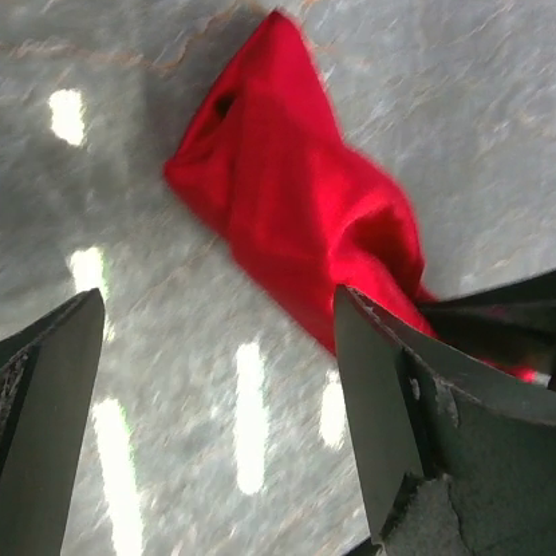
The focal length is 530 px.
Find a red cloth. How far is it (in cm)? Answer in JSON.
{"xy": [310, 215], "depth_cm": 15.7}
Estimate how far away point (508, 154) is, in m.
0.280
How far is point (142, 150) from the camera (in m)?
0.162
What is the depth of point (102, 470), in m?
0.193
